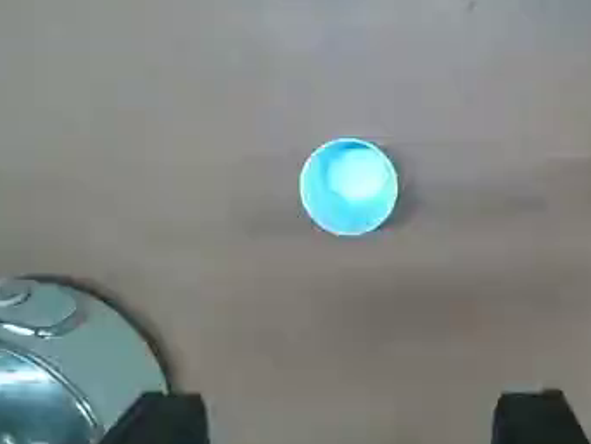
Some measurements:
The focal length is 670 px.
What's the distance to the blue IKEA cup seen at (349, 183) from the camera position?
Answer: Approximately 59.8 cm.
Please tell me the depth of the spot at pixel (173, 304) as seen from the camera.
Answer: Around 66.1 cm.
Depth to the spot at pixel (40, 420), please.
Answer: That's 61.8 cm.
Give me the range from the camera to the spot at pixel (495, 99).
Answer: Maybe 56.6 cm.
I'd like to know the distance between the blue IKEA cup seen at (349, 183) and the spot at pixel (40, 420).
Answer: Around 33.5 cm, point to point.
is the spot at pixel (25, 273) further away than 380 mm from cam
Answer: yes
